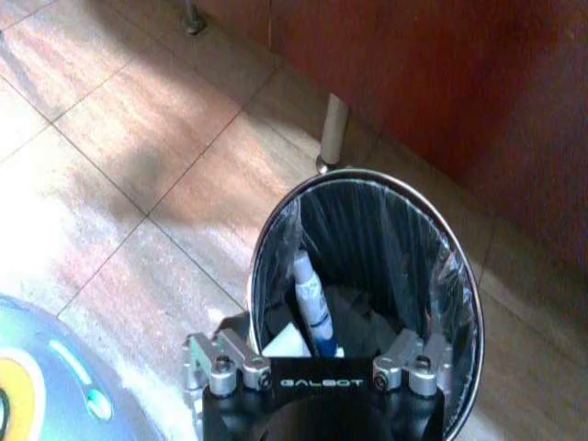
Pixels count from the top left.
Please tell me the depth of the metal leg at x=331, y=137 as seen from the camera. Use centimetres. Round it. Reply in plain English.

The metal leg at x=331, y=137 has a depth from the camera of 62 centimetres.

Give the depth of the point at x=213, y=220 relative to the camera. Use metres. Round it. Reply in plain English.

From the lens, the point at x=213, y=220 is about 0.63 metres away.

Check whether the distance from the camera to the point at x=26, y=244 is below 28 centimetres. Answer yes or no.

no

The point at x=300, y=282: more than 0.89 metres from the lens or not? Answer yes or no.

no

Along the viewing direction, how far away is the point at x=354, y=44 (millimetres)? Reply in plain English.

The point at x=354, y=44 sits 445 millimetres from the camera.

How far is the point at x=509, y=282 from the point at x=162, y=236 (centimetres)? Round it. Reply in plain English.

Measured point to point, the point at x=509, y=282 and the point at x=162, y=236 are 72 centimetres apart.

